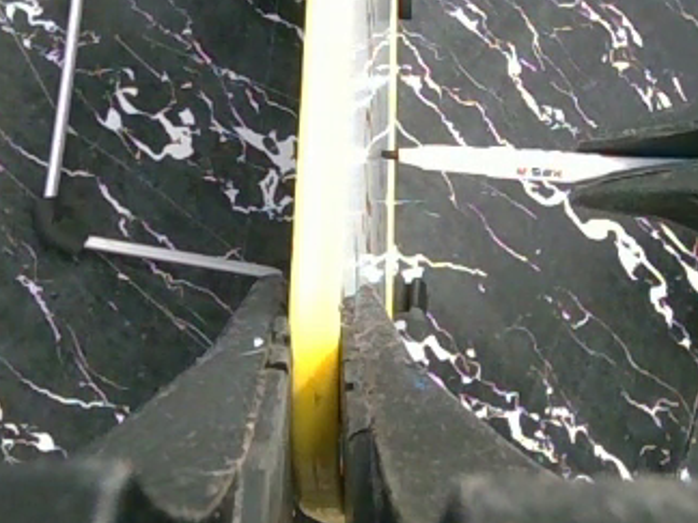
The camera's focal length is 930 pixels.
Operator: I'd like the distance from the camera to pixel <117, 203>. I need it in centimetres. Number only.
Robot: 36.8
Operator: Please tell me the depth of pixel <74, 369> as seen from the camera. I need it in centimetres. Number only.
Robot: 34.0
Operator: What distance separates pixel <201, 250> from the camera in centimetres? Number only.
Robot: 38.3
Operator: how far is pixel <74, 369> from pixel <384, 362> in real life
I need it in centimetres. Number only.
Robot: 25.8
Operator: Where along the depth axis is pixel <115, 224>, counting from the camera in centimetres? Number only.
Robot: 36.5
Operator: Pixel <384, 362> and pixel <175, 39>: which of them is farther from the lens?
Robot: pixel <175, 39>
